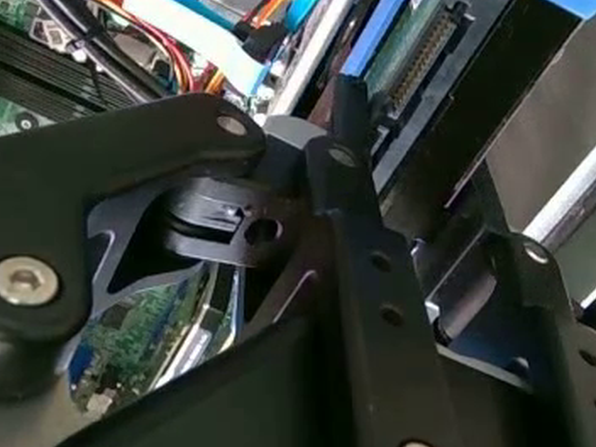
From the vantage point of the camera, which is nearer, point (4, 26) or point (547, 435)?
point (547, 435)

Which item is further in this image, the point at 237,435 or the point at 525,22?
the point at 525,22

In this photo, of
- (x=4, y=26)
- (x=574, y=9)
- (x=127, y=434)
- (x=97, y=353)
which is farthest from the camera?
(x=97, y=353)

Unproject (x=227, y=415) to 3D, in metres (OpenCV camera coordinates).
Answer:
(-0.007, 0.020, 0.070)

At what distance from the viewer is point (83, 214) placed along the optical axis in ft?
0.267

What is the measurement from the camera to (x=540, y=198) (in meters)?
0.192

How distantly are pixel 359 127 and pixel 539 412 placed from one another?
6.5cm

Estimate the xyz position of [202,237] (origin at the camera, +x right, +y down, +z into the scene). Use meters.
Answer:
(-0.015, 0.002, 0.110)

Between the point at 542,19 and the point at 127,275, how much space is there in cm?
8.7

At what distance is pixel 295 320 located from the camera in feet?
0.284

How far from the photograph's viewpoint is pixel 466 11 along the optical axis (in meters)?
0.125

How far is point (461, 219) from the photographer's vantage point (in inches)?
5.35

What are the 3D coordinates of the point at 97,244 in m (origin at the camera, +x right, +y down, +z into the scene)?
(-0.027, 0.003, 0.094)

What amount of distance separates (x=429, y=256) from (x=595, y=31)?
142 mm

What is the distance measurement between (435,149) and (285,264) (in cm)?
4.3

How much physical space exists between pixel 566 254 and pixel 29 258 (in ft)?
0.500

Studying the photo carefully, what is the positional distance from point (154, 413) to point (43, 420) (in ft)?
0.037

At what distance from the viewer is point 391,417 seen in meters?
0.069

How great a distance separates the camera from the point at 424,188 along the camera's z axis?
13.8 centimetres

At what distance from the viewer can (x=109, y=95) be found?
33.5cm

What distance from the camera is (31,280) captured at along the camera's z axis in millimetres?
70

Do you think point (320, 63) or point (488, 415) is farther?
point (320, 63)

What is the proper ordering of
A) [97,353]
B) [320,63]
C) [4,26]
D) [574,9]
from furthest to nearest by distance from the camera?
[97,353] > [4,26] > [320,63] > [574,9]
